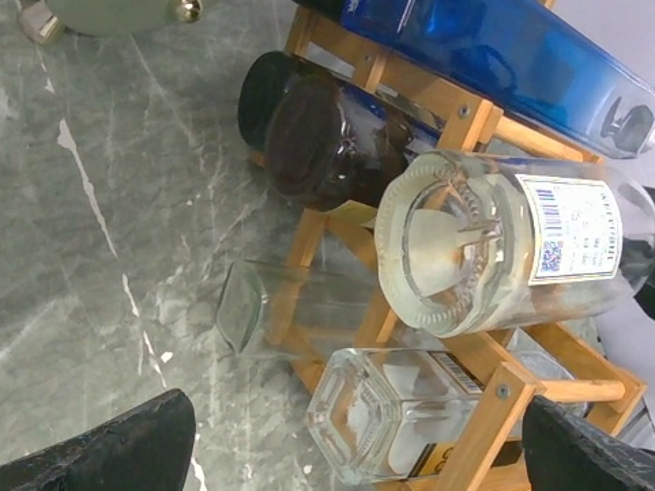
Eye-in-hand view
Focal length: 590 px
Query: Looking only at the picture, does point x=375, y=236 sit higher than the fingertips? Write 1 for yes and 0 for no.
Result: 1.
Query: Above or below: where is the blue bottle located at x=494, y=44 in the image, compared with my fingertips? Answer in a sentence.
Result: In the image, the blue bottle located at x=494, y=44 is above the fingertips.
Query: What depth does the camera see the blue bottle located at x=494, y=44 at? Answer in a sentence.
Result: Seen from the camera, the blue bottle located at x=494, y=44 lies at a depth of 34.4 cm.
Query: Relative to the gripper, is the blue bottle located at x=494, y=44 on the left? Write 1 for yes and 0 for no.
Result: 0
